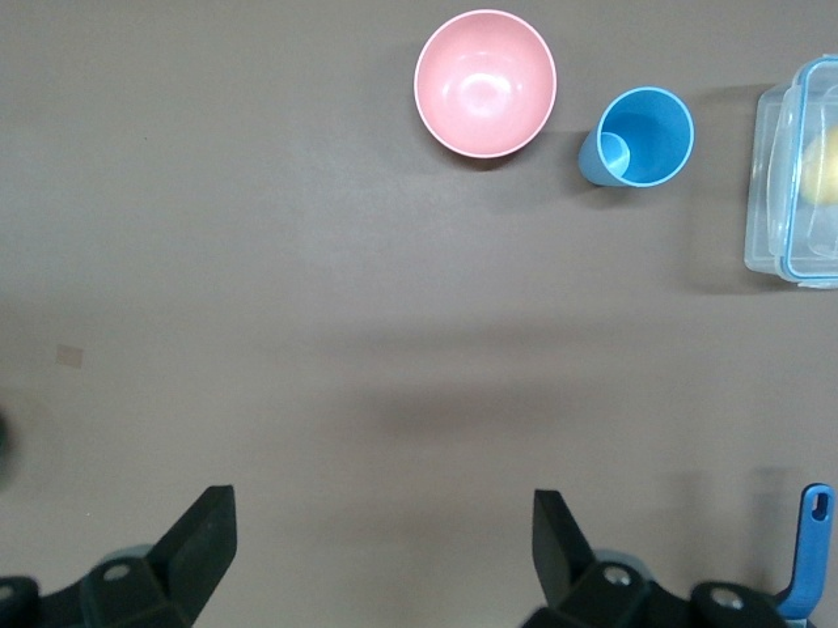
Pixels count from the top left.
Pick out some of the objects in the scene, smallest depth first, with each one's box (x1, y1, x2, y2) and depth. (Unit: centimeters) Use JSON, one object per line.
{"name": "clear plastic container", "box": [745, 56, 838, 289], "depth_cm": 47.3}
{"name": "blue cup", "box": [579, 86, 694, 187], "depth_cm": 49.9}
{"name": "pink bowl", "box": [414, 9, 558, 158], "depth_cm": 51.8}

